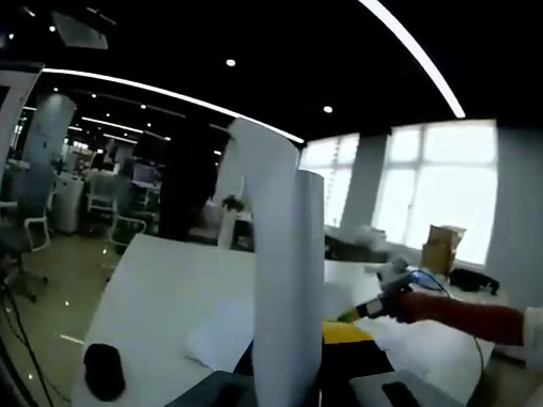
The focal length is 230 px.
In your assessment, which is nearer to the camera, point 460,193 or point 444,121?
point 460,193

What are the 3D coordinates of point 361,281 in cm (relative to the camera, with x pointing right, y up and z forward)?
(46.9, -41.4, 107.1)

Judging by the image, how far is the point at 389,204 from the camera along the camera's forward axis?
2881 millimetres

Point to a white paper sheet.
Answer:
(288,278)

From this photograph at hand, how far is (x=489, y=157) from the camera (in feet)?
5.407

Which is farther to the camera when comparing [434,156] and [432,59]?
[434,156]

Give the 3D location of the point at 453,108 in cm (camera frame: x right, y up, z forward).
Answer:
(195.1, 111.7, 172.2)

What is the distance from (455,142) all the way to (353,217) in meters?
1.968

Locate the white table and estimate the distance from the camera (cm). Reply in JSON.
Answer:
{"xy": [159, 288], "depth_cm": 51.5}

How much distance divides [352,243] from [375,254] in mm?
376

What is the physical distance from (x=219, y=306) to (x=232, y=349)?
0.598ft

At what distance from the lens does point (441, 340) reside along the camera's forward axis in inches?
16.86

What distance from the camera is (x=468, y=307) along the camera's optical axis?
0.303 m

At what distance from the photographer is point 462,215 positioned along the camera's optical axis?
74.21 inches

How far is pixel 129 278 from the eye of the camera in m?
0.505

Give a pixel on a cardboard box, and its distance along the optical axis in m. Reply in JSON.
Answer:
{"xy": [443, 248], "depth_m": 1.386}

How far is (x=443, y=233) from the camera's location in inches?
55.37

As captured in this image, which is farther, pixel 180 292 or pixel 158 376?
pixel 180 292

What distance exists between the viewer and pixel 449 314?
323 mm

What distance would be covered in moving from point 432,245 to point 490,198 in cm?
115.7
